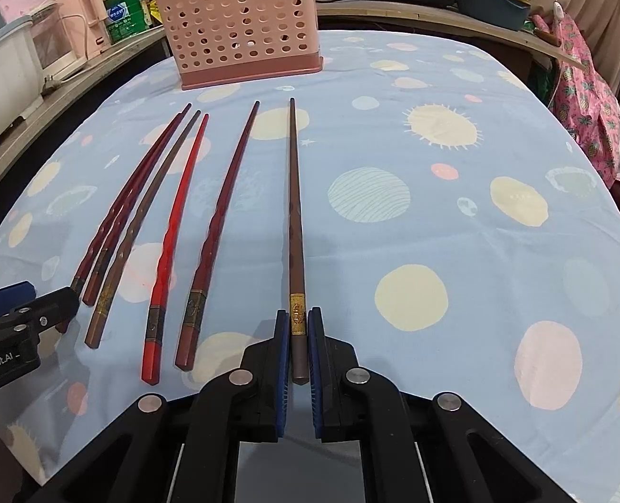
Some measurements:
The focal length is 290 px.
Query: What distance is the surface at <159, 327> from the camera at?
Result: approximately 13.1 centimeters
Query: Is the surface at <518, 123> at a shallower depth than the surface at <303, 249>? Answer yes or no.
Result: no
Query: distance from camera to the surface at <412, 475>?
Result: approximately 4.1 centimeters
Query: Find the distance between the surface at <366, 392> and the camera.
Result: approximately 6.6 centimeters
